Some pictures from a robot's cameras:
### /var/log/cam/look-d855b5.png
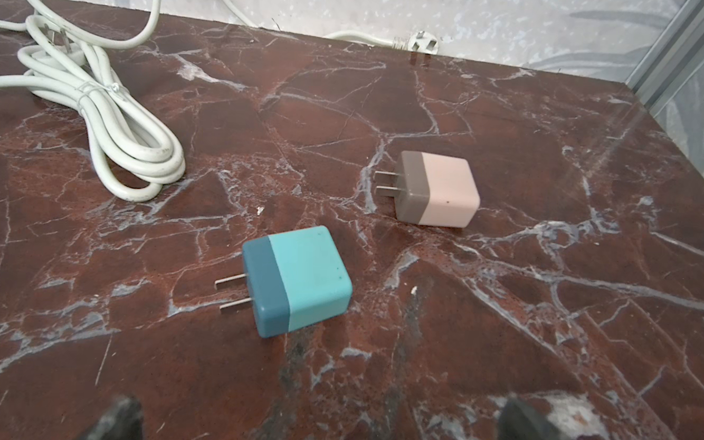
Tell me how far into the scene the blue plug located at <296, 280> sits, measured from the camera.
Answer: 16.4 cm
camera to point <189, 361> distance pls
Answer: 16.0 cm
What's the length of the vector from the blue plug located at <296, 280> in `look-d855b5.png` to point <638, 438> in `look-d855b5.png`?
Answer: 16.9 cm
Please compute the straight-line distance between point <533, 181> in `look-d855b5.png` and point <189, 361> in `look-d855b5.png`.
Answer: 25.8 cm
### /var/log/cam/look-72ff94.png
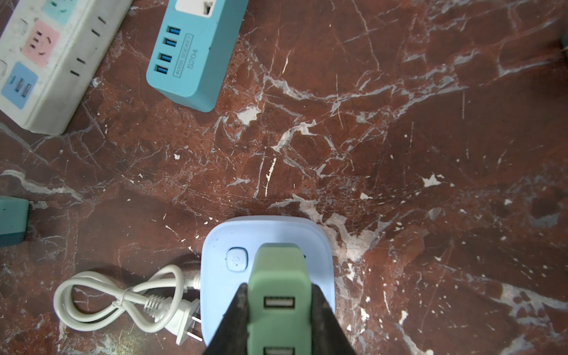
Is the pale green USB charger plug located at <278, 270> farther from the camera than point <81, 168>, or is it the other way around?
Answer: point <81, 168>
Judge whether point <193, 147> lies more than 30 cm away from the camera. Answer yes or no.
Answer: no
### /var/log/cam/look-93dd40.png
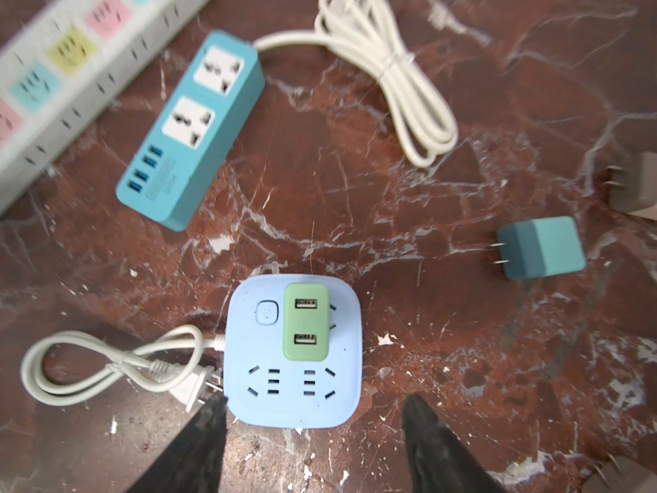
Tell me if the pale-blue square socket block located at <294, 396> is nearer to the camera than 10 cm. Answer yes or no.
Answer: no
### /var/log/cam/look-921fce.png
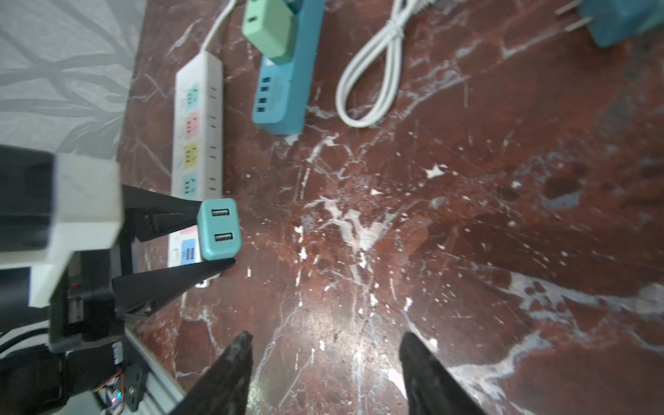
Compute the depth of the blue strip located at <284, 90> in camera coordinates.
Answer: 24.3 cm
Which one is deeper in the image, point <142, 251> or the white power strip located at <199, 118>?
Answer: point <142, 251>
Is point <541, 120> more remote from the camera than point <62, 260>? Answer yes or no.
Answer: yes
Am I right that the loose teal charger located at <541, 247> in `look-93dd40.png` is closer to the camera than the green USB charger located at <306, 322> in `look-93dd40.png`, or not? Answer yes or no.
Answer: no
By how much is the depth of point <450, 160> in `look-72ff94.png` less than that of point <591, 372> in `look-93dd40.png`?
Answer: 7.9 cm
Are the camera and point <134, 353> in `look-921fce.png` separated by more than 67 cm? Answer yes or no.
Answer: no
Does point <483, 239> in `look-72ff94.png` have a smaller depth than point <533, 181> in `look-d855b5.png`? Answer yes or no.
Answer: yes
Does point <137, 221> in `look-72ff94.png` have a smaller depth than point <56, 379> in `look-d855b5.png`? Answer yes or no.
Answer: no
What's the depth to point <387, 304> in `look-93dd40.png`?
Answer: 23.5 cm
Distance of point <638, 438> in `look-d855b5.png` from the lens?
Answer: 17.8 cm
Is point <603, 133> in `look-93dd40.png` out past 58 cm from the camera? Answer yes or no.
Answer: no
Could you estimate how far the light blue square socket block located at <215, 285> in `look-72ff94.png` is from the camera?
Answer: 15.0 cm
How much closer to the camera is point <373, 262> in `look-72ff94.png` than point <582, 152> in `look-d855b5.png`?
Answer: 15.9 cm
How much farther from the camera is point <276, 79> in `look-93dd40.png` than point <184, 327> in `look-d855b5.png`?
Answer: 9.7 cm
